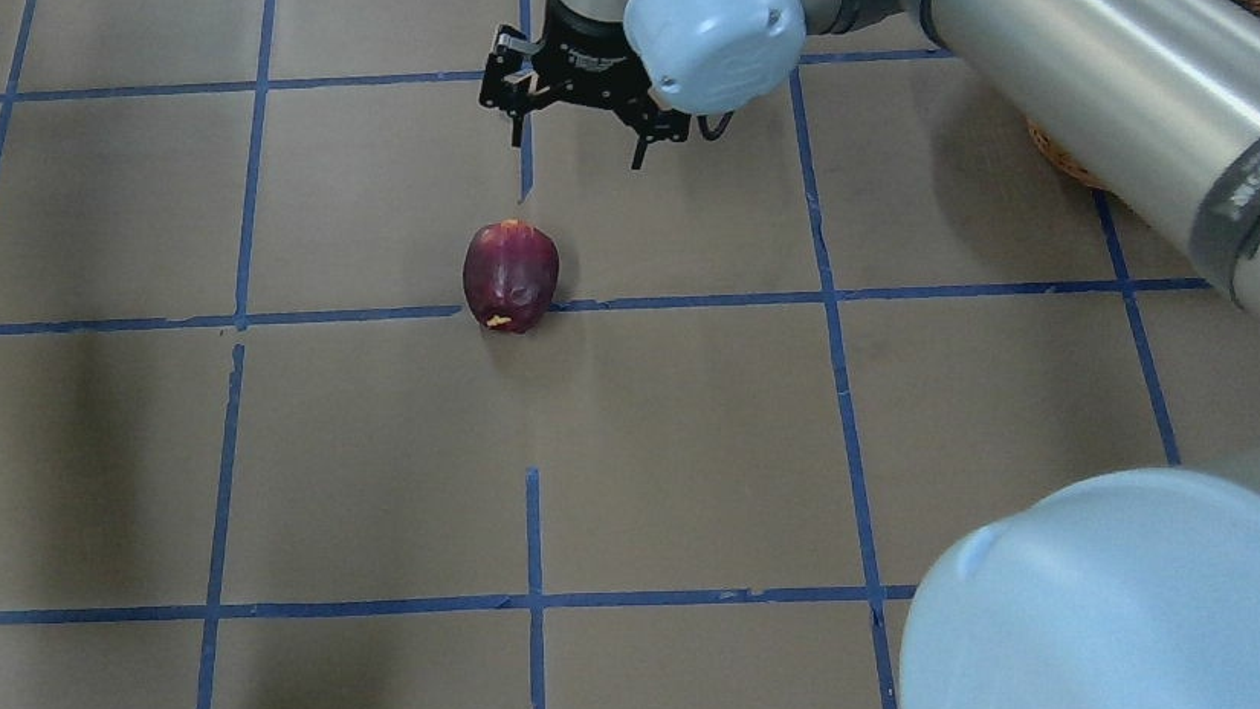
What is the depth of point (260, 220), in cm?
93.8
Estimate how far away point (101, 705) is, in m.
0.772
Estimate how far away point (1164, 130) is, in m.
0.372
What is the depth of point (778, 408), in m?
0.835
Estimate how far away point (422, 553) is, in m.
0.802
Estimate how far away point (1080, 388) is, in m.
0.831
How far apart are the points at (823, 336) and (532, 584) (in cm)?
30.7
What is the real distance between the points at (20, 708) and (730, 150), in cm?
71.8
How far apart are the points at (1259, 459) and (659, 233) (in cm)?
67.5
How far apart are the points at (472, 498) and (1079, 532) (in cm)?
61.5
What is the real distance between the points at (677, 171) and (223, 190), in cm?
40.1
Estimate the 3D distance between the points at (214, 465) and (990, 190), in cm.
68.2
